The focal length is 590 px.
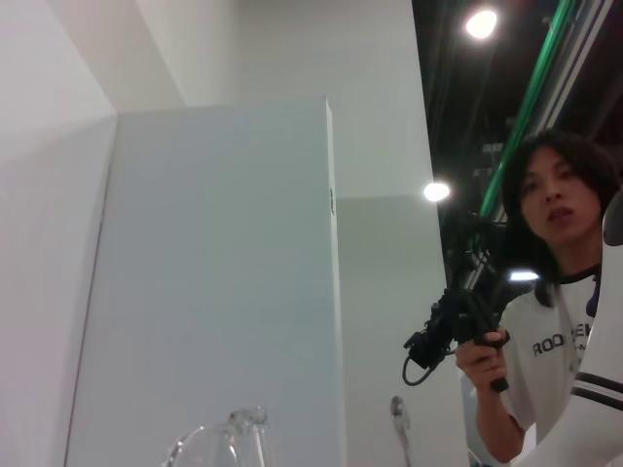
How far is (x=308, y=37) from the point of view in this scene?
7.667 ft

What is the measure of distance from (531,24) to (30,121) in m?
3.520

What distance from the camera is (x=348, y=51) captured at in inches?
90.42

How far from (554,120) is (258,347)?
2.677m

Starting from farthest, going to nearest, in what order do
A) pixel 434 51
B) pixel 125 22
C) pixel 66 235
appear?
pixel 434 51
pixel 125 22
pixel 66 235

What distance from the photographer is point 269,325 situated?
850 mm

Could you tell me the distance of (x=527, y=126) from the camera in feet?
10.943

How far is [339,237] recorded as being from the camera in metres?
1.974

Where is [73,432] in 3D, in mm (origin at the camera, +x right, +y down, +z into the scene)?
(-312, 265, 807)

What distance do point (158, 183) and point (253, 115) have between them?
200mm

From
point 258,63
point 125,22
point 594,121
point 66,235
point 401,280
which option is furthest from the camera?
point 594,121

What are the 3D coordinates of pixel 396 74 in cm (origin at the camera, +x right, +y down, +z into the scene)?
(34.4, -60.8, 223.3)

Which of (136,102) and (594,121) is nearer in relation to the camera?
(136,102)

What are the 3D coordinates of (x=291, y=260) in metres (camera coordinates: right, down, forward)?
(-0.020, 0.037, 0.891)

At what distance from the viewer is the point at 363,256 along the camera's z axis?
193.7cm

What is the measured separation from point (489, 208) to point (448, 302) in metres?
3.731

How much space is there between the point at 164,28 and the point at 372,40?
3.718ft

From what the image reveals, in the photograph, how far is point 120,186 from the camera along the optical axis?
3.186 feet

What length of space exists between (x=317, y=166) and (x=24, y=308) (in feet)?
1.561

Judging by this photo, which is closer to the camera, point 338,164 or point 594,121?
point 338,164

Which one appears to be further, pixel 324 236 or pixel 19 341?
pixel 324 236

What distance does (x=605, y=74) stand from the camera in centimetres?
318.6

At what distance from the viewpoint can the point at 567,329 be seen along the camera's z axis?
3.390 ft
